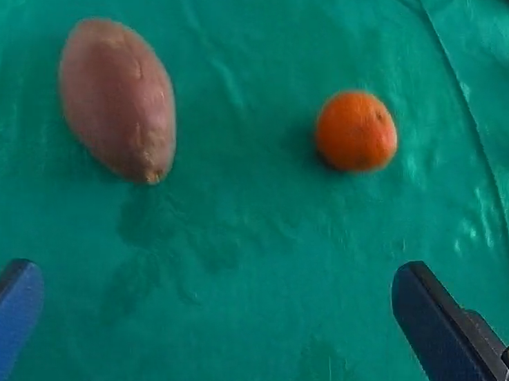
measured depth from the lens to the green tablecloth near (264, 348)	12.6 centimeters
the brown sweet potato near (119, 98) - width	3.8 centimeters
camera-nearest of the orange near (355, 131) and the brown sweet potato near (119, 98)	the brown sweet potato
